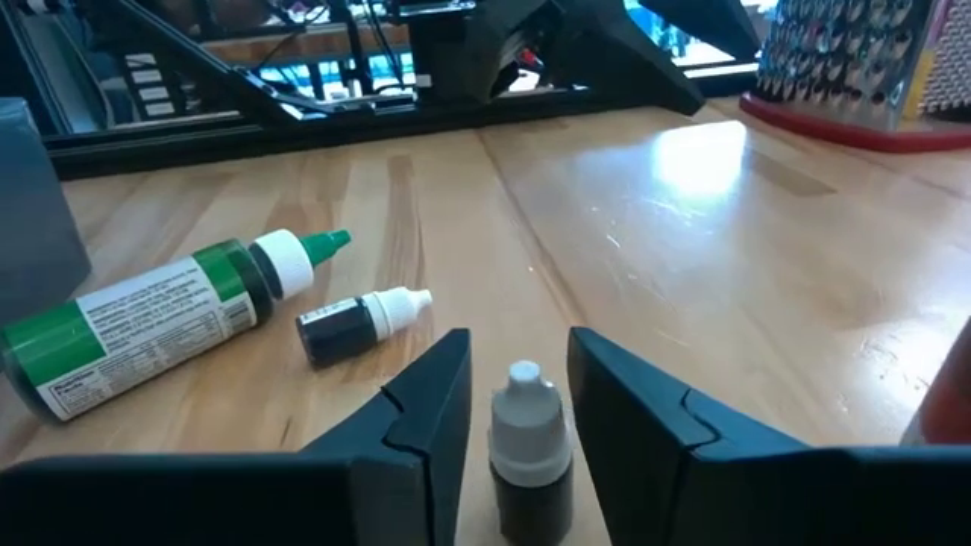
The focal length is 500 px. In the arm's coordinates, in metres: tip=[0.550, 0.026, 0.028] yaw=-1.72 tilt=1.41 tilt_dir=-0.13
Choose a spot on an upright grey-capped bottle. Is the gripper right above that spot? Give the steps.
Upright grey-capped bottle: at (530, 442)
Where the gripper would land: (540, 477)
Error right in the picture: about -0.002 m
Error up in the picture: about -0.020 m, ignoring height (the point only appears above the landing spot because of the viewpoint)
Picture right, in the arm's axes = (cos(yaw), sin(yaw)) = (cos(-1.72), sin(-1.72)) = (-0.149, -0.989)
Picture up, in the arm's axes = (-sin(yaw), cos(yaw)) = (0.989, -0.149)
Move = error right * picture right + error up * picture up = -0.002 * (-0.149, -0.989) + (-0.020) * (0.989, -0.149) = (-0.019, 0.005) m
Goal = tip + move = (0.550, 0.026) + (-0.019, 0.005) = (0.531, 0.031) m
Length of the move = sqrt((-0.019)^2 + 0.005^2) = 0.01965 m
Lined up (within 0.02 m)? 0.01965 < 0.02, so yes
